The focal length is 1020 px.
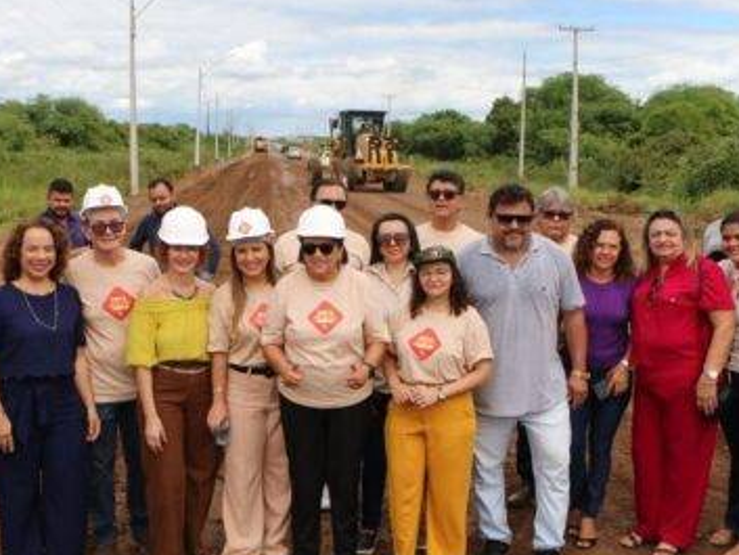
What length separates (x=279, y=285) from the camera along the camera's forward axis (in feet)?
14.9

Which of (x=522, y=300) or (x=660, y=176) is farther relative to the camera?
(x=660, y=176)

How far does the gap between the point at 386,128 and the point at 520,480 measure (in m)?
28.6

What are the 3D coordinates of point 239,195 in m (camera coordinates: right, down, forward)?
(-3.98, -2.51, 31.34)

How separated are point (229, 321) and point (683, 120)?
5317 centimetres

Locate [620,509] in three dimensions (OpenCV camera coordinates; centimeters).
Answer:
(138, 128, 568)

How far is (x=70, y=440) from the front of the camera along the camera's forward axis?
180 inches

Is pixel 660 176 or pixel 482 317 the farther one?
pixel 660 176

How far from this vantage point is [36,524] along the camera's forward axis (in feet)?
15.1

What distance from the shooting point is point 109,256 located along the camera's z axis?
484 cm

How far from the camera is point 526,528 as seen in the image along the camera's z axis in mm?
5449

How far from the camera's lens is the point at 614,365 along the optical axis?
199 inches

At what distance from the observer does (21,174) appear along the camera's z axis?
109 ft

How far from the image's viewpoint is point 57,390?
4.52 meters

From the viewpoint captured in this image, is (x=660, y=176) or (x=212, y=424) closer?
(x=212, y=424)

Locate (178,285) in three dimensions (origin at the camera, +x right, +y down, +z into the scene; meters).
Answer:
(-0.87, 0.04, 4.70)

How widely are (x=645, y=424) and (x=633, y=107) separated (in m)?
63.5

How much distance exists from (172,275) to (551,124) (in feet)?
197

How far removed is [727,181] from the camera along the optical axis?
29.3 m

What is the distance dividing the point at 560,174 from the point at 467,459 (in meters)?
40.4

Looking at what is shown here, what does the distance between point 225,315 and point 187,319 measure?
17cm
